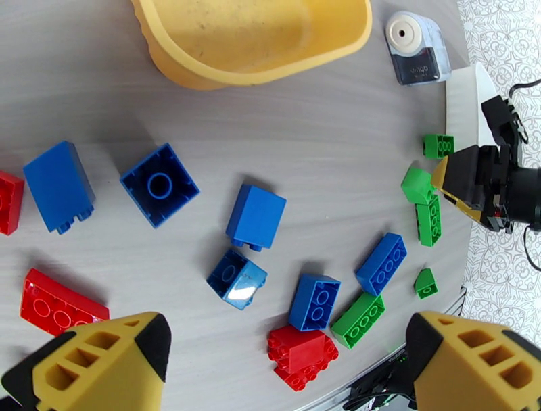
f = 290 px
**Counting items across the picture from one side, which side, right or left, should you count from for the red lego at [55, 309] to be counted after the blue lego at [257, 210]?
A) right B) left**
A

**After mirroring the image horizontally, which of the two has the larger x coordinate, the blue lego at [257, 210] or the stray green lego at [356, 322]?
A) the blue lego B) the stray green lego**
A

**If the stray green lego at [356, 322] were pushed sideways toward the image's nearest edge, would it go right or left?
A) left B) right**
B

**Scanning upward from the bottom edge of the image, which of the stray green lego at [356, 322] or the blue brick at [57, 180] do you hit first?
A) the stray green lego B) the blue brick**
A

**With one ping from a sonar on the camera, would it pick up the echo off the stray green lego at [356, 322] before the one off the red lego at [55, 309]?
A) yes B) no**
B

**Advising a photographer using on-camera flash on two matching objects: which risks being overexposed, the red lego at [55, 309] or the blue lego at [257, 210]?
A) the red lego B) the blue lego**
A

